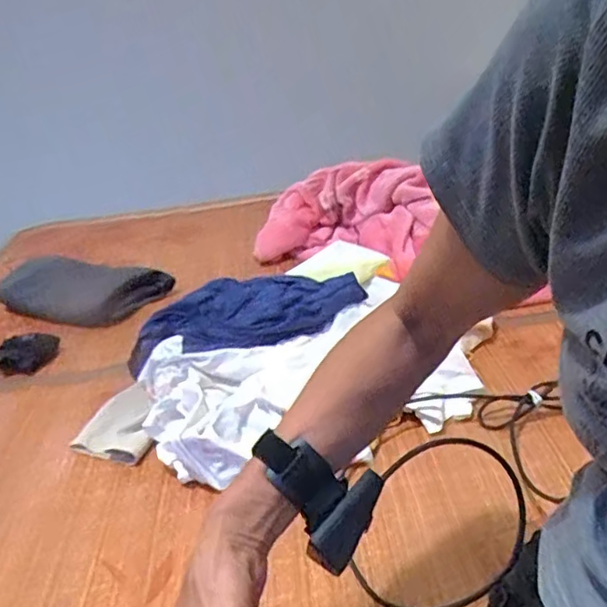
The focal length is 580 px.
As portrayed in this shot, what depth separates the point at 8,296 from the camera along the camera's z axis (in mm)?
1077

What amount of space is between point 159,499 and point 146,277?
20.86 inches

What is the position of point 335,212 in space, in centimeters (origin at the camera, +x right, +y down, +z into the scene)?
(6.7, -19.2, 122.8)

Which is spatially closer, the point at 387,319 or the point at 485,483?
the point at 387,319

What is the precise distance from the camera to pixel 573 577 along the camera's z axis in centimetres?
34.5

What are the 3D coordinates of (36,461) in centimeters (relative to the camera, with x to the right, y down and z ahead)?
(-33.8, 19.9, 73.4)

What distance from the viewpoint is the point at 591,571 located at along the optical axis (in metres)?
0.33

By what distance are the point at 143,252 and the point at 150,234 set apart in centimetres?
4.9

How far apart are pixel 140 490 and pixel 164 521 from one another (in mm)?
67

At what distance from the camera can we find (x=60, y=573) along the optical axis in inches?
22.44

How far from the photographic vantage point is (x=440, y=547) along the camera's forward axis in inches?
22.57

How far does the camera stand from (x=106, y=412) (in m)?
0.78

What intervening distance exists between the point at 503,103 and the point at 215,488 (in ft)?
1.75

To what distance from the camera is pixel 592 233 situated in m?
0.23

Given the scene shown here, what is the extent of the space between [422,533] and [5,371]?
67.4 cm

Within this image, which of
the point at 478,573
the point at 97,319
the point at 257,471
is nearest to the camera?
the point at 257,471

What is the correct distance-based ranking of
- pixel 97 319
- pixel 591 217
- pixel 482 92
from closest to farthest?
1. pixel 591 217
2. pixel 482 92
3. pixel 97 319

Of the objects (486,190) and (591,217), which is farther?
(486,190)

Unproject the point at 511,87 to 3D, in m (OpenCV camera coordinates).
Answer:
(0.089, -0.093, 0.249)

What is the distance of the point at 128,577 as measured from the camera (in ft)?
1.84

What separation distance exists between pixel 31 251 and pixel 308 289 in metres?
0.90

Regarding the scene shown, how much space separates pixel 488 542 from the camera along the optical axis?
0.57 meters

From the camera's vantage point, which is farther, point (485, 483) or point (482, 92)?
point (485, 483)
